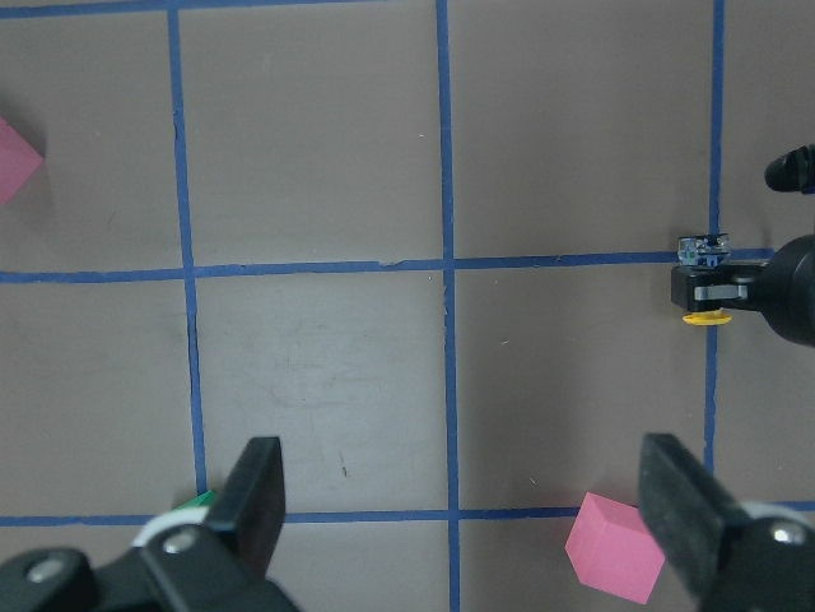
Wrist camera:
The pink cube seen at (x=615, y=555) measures 7.9 centimetres across.
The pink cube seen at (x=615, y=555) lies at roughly 50.2 centimetres from the camera.
